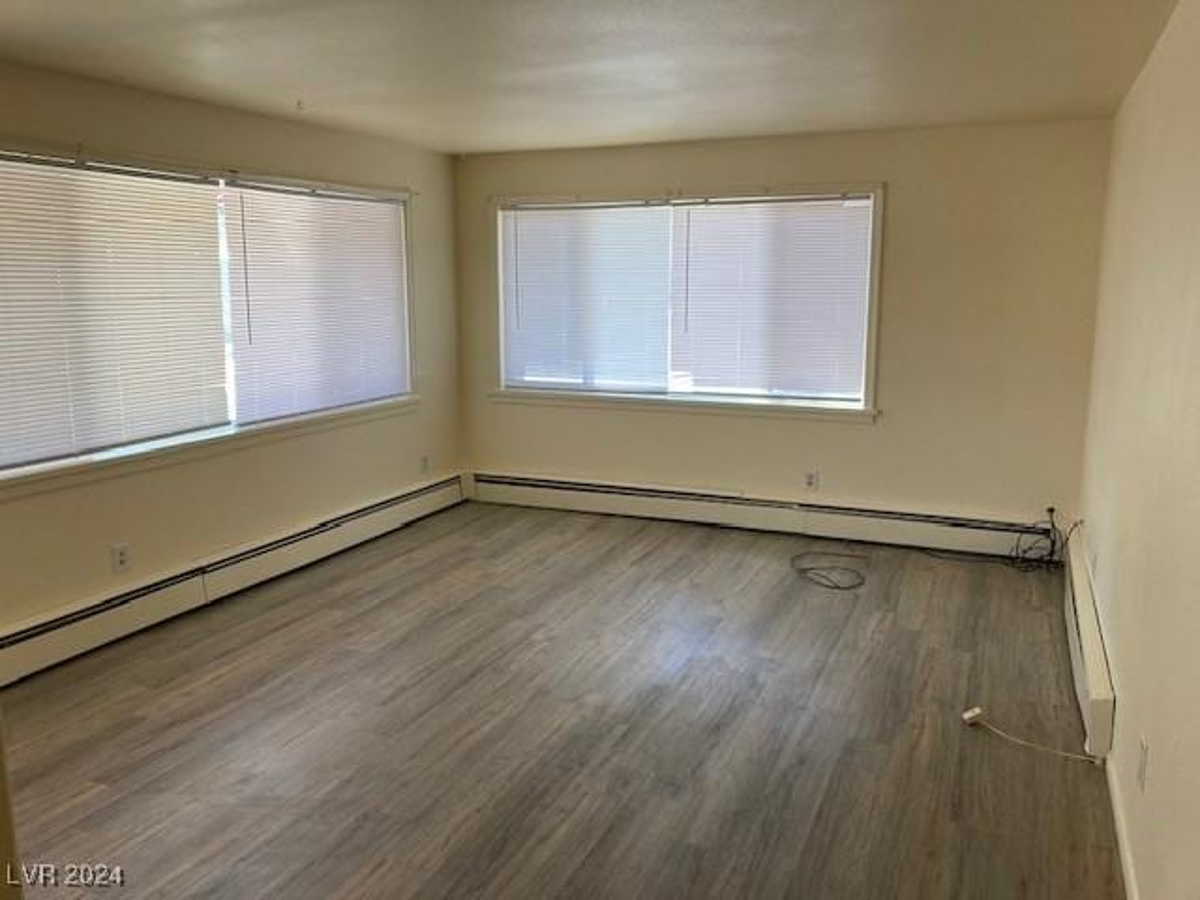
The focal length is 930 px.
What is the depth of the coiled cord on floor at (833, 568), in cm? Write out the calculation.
Edges: (791, 565), (865, 573)
Real span ≈ 39.5 cm
Apparent span = sqrt((865 - 791)^2 + (573 - 565)^2) = 74 px
Depth = focal length * real span / apparent span = 930 * 39.5 / 74 = 496.4 cm
